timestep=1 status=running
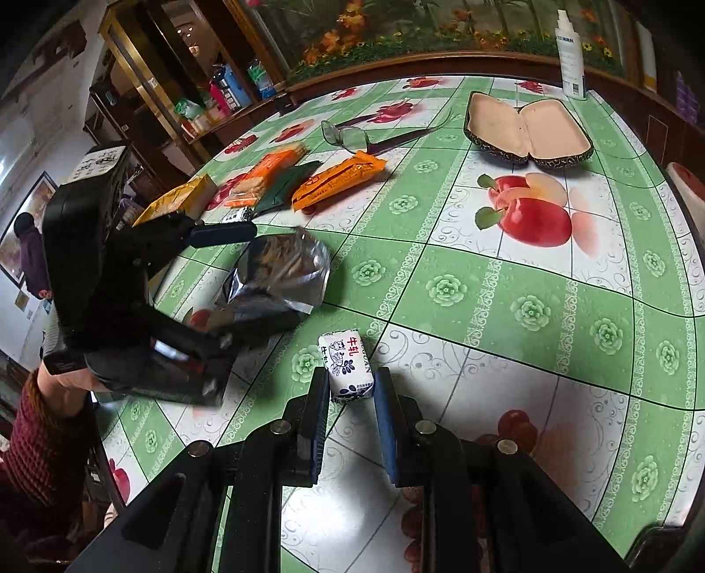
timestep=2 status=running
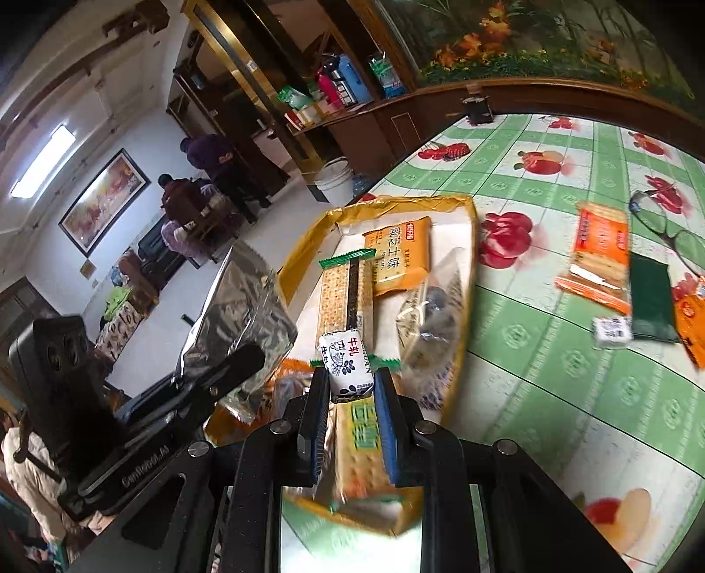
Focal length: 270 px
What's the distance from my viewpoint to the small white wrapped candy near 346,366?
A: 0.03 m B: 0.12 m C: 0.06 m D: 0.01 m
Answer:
B
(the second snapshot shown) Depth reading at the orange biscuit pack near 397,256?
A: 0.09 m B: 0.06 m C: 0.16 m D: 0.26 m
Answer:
D
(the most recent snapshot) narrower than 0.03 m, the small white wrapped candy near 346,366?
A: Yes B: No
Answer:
A
